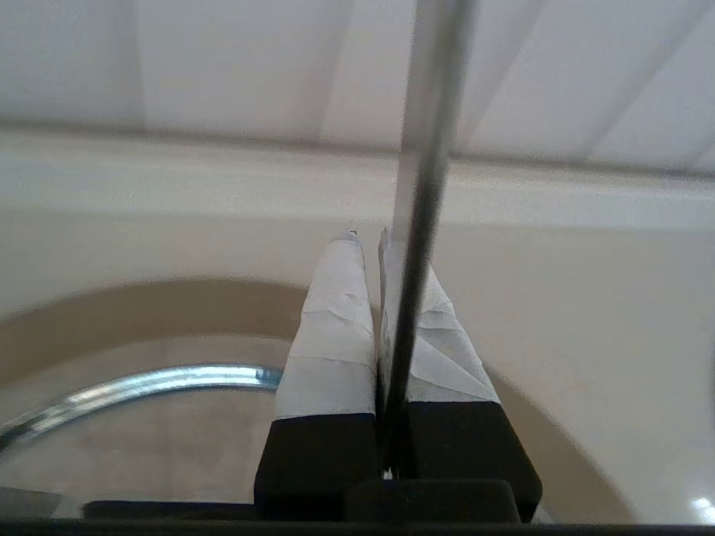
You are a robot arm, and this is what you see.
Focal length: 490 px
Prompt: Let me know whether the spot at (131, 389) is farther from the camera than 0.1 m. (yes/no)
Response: Yes

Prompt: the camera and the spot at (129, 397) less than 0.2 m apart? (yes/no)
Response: Yes

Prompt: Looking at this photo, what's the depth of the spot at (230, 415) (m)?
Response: 0.172 m

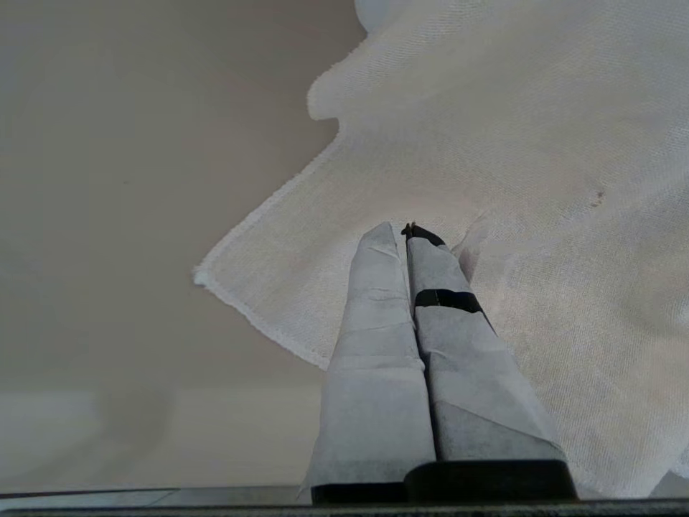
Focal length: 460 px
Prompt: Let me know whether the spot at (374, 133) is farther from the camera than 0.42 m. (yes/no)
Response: No

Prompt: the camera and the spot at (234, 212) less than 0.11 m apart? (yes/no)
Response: No

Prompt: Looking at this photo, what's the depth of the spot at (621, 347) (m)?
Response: 0.160 m

